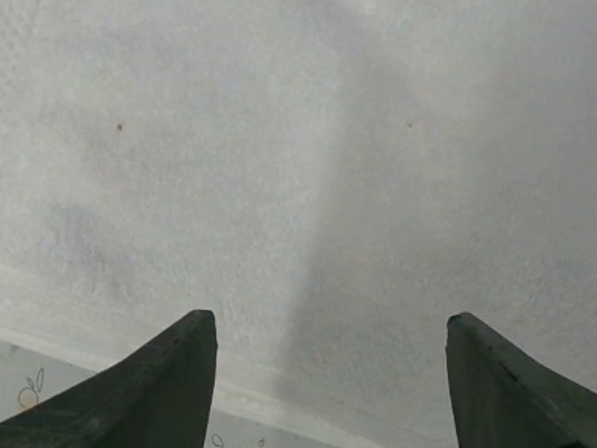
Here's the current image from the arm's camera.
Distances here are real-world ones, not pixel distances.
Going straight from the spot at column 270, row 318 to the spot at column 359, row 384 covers 4.2 centimetres.
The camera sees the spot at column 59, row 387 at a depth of 28.9 centimetres.
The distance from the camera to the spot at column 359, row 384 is 24.9 centimetres.
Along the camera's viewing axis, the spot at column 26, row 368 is 29.5 centimetres out.
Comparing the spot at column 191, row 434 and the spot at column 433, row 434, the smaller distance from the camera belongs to the spot at column 191, row 434.
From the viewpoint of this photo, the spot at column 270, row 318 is 25.1 centimetres away.
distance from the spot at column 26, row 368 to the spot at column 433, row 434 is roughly 17.8 centimetres
